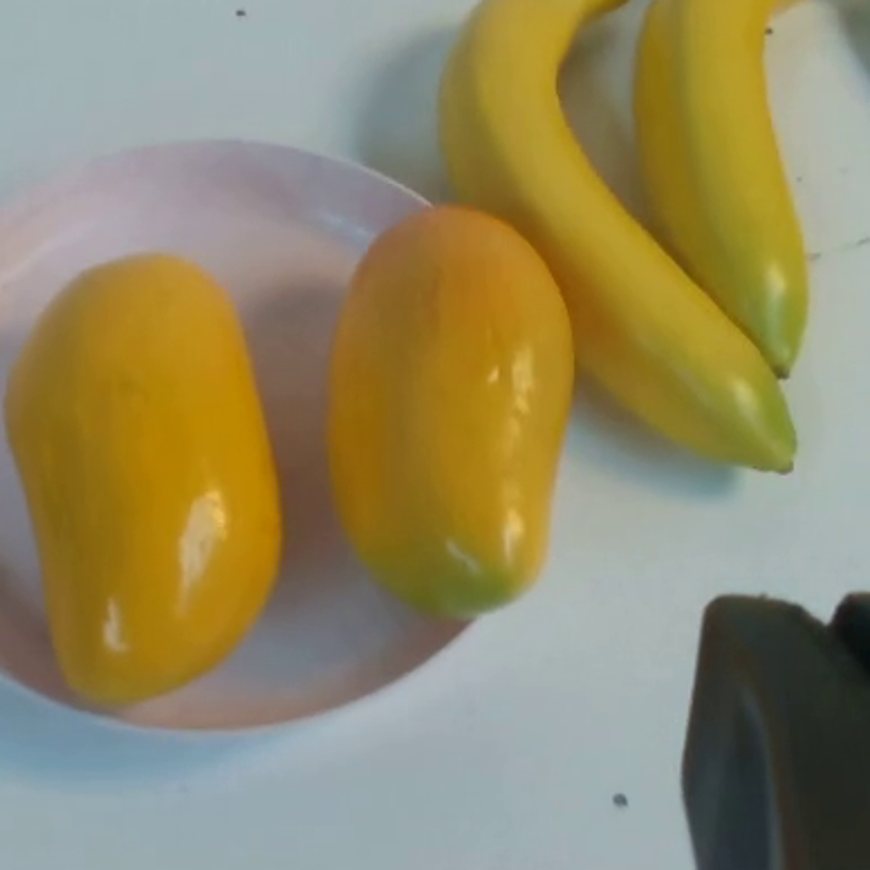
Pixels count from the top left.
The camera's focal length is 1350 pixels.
Check this for me: is the fruit at (x=137, y=438) narrower than 10 cm?
Yes.

Which horizontal direction does the pale pink plate at (x=272, y=218) take toward the fruit at (x=137, y=438) in this image, right or left?
Left.

To get to the banana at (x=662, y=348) in this view, which way must the pale pink plate at (x=272, y=218) slide, left or right?
Right.

Which direction in the image, down or up, should the fruit at (x=137, y=438) be moved toward the pale pink plate at (x=272, y=218)?
Up.

